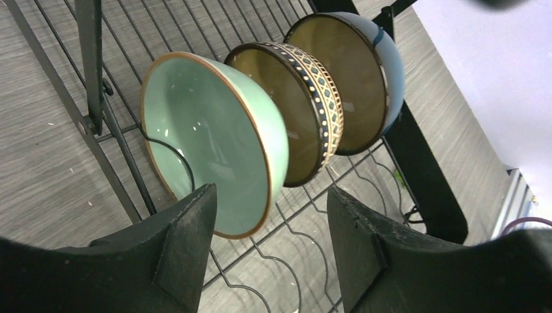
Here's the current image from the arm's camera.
Question: What's the along-axis gap between the gripper tips and the pale green bowl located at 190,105 in inches? No need to be exact. Leave out the unit.
Answer: 3

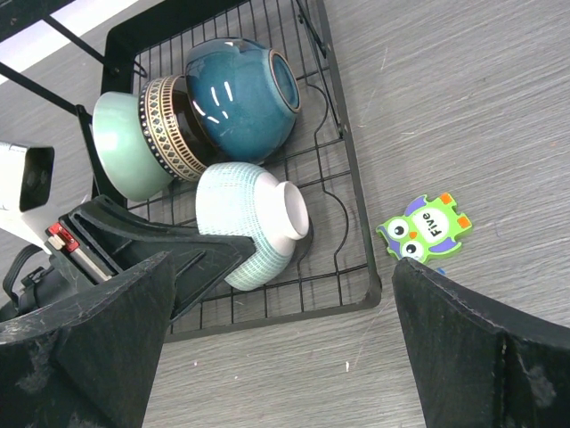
Question: What's the along-axis gap between the gripper tips and the pale green bowl located at 139,178 in inches? No need to be exact. Leave out the unit.
Answer: 8

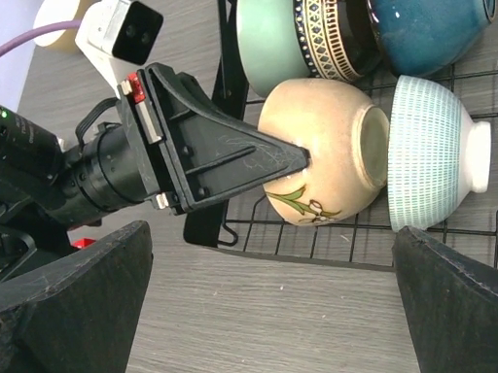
Question: What's the along-axis gap between the gripper tips and the light teal bowl located at 266,32 in inches? No need to be exact. Leave out the unit.
Answer: 9

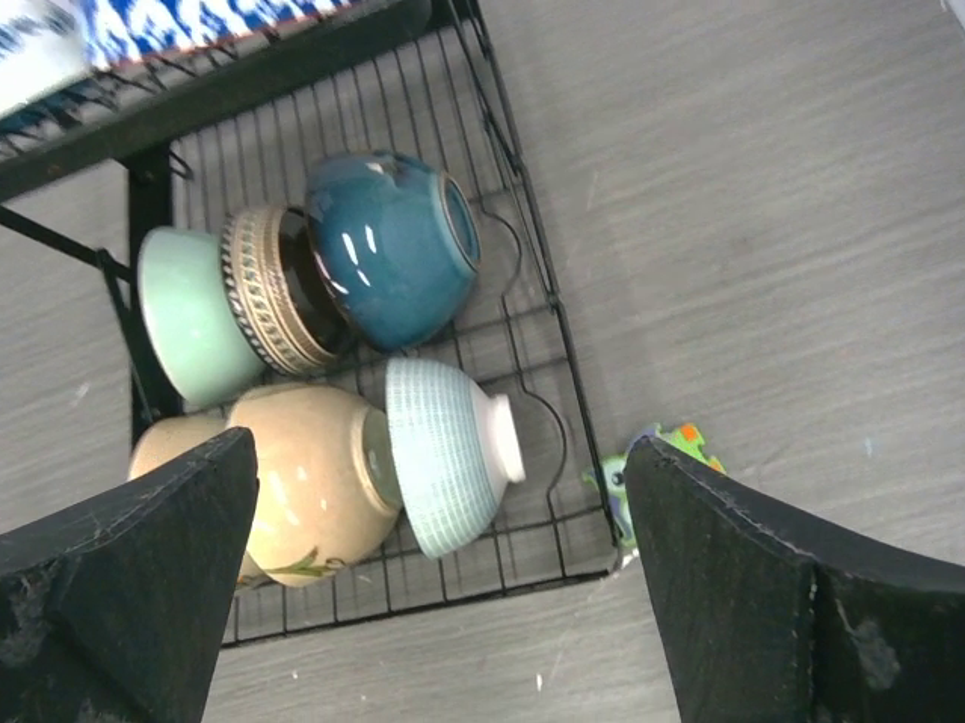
Question: What's the along-axis gap between the gripper tips and the light teal bowl located at 209,361 in inches? No need to be exact. Leave out the unit.
Answer: 7

